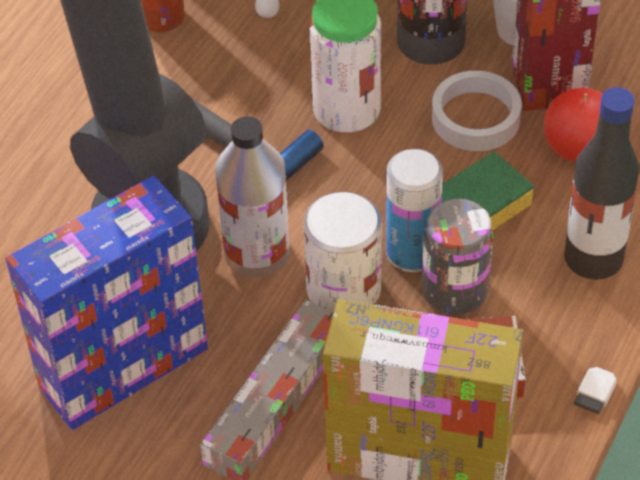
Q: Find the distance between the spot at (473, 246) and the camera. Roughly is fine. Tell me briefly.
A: Close to 6 ft.
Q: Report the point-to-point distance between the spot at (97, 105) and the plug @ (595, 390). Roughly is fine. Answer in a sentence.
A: My estimate is 2 ft.
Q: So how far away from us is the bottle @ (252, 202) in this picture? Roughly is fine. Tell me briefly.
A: 6 ft.
